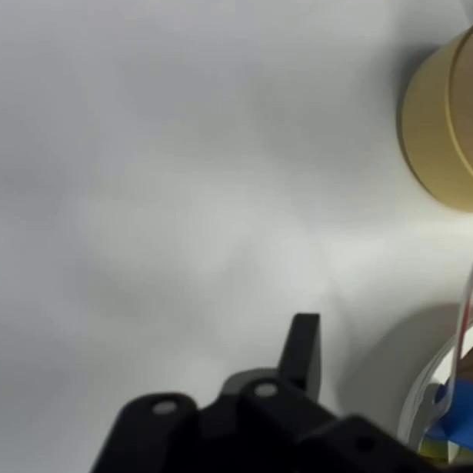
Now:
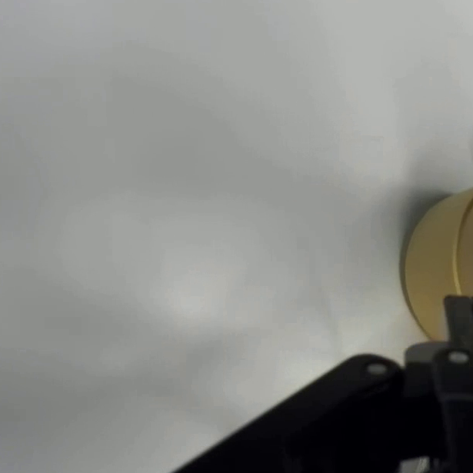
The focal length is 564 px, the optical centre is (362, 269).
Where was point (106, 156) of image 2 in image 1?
[77, 55]
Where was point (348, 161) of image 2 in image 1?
[328, 26]
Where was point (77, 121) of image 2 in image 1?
[39, 22]
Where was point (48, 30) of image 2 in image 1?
out of view
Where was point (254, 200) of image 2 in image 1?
[235, 81]
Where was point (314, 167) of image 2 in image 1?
[293, 37]
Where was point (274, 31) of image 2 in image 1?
out of view
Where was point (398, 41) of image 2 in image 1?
out of view
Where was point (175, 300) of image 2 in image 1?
[176, 192]
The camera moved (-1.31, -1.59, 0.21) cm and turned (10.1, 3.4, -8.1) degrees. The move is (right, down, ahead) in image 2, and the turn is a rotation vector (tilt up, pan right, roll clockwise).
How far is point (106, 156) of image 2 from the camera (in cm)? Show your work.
Same point in image 1: (77, 55)
Lens distortion: small
With the camera's turn undone = (77, 55) rotated by (-10.1, -3.4, 8.1) degrees = (77, 119)
Shift in y = 119 - 156 = -37 px
Pixels from centre = 119 - 269 = -150 px
Depth = (focal length * move down - pixels from centre * move ahead) / shift = (564 * (-1.59) - (-150) * 0.21) / (-37) = (-896.76 - (-31.5)) / (-37) = -865.26 / (-37) = 23.4 cm
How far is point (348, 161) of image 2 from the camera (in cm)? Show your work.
Same point in image 1: (328, 26)
Lens distortion: small
With the camera's turn undone = (328, 26) rotated by (-10.1, -3.4, 8.1) degrees = (323, 131)
Shift in y = 131 - 161 = -30 px
Pixels from centre = 131 - 269 = -138 px
Depth = (focal length * move down - pixels from centre * move ahead) / shift = (564 * (-1.59) - (-138) * 0.21) / (-30) = (-896.76 - (-28.98)) / (-30) = -867.78 / (-30) = 28.9 cm
